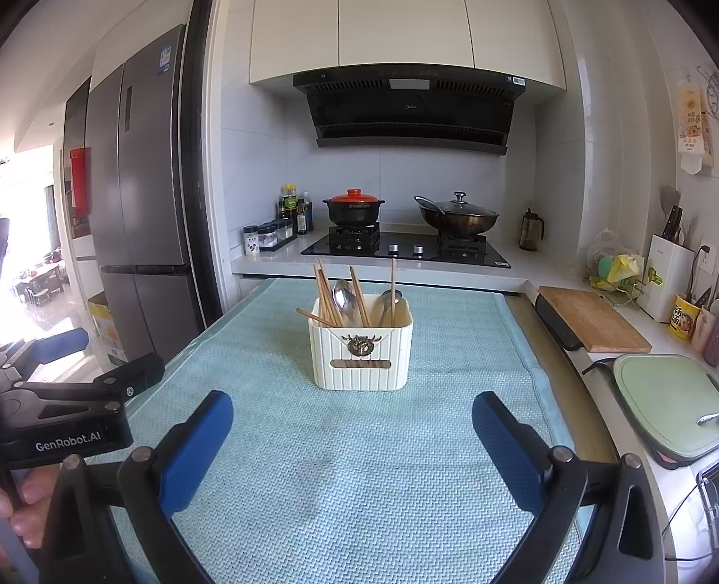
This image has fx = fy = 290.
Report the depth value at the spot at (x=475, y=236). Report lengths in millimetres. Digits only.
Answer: 1048
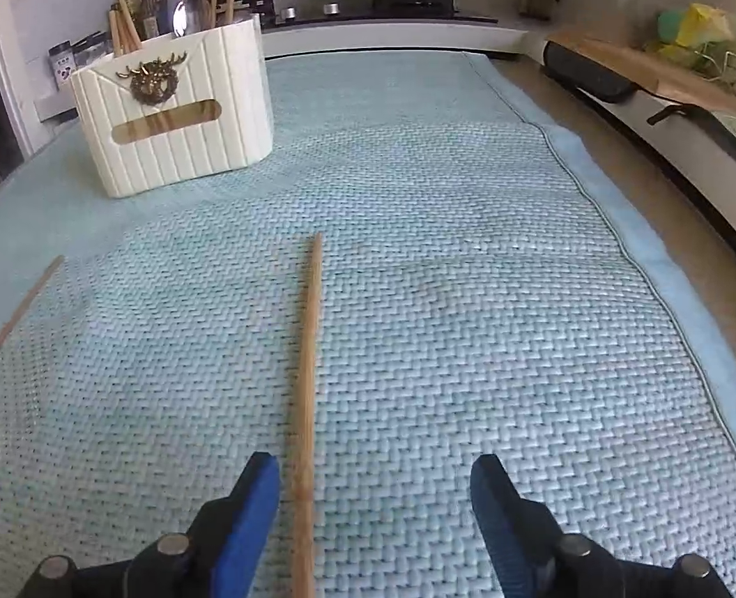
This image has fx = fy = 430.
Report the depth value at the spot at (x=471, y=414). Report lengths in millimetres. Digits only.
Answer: 162
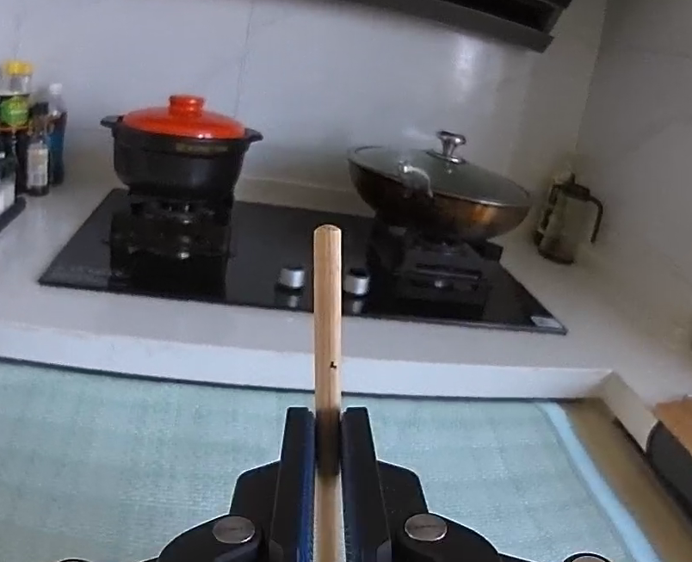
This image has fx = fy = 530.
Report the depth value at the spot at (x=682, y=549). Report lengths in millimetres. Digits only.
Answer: 452
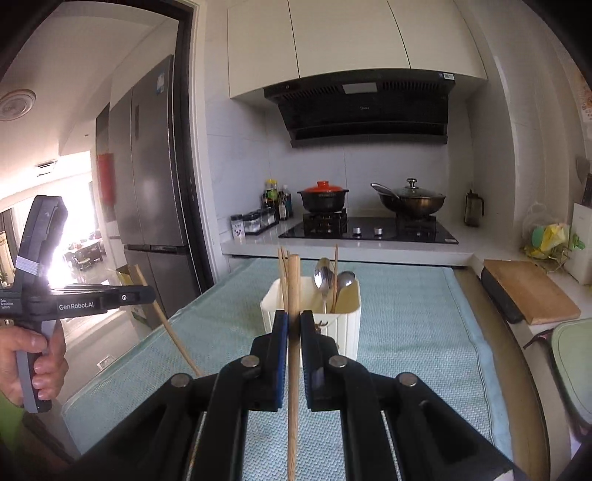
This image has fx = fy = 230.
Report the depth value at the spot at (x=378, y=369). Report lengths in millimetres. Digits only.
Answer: 345
